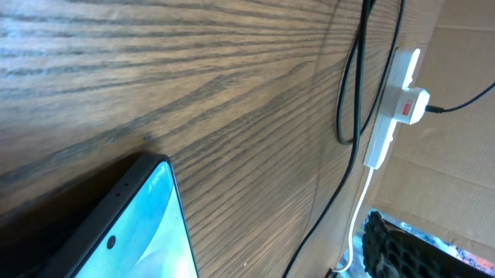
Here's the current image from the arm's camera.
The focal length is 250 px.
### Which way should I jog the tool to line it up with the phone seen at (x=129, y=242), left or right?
left

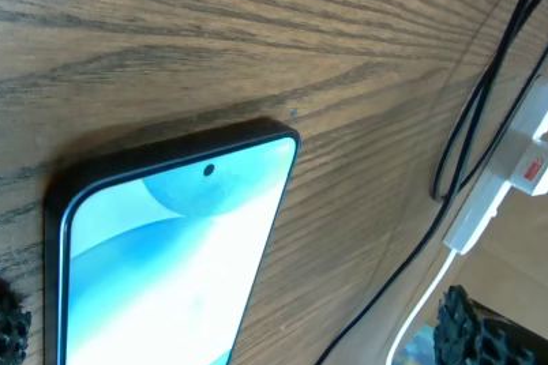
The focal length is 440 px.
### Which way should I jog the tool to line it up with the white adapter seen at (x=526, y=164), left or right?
right

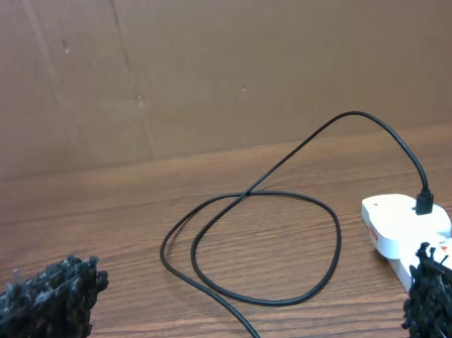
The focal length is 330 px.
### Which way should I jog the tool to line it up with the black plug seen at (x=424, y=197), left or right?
right

